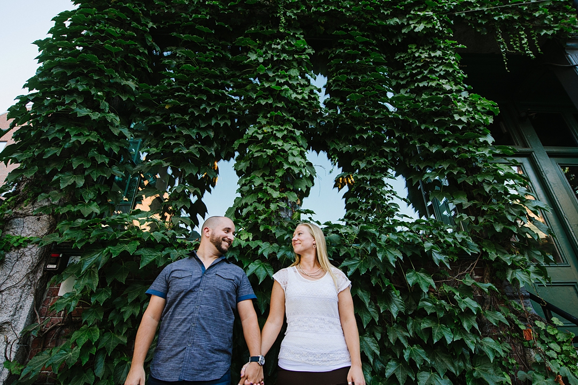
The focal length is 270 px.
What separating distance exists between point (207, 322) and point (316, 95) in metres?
2.83

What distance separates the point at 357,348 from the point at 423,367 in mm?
930

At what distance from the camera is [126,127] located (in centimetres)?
301

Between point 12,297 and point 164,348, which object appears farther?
point 12,297

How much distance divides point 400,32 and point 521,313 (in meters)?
3.80

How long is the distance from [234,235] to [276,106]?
1.67 metres

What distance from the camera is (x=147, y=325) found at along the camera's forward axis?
1.65 meters

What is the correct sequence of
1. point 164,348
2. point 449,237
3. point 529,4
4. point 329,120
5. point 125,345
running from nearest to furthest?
point 164,348 < point 125,345 < point 449,237 < point 329,120 < point 529,4

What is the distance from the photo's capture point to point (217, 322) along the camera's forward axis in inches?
67.8

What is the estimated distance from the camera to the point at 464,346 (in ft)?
7.39

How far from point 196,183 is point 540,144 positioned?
5.36 meters

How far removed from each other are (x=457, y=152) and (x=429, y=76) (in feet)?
3.84

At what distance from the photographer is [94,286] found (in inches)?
84.0

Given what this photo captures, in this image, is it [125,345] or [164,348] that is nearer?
[164,348]

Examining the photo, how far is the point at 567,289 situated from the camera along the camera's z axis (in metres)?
3.46

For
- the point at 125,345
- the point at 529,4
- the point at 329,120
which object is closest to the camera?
the point at 125,345

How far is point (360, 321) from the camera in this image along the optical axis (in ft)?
7.51

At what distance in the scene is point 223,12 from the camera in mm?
3801

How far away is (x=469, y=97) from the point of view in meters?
3.48

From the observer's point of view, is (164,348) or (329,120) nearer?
(164,348)

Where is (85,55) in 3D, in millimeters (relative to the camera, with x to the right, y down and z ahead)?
(-2253, -1513, 3007)

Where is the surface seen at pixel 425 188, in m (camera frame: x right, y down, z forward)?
(1.74, -0.04, 3.52)

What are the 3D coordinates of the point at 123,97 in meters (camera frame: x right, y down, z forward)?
(-1.92, -1.08, 3.13)
